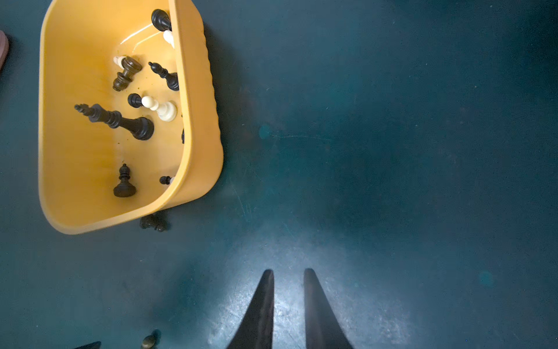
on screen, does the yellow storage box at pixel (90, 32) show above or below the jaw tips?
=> above
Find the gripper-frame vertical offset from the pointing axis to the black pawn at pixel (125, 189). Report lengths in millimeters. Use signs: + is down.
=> 28
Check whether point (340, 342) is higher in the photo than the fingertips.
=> no
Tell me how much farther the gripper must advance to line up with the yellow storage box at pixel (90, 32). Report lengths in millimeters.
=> 218
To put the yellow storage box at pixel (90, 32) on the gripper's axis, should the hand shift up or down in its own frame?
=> up
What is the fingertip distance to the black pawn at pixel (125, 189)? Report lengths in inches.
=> 8.7
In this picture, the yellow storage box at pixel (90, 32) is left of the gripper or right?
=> left
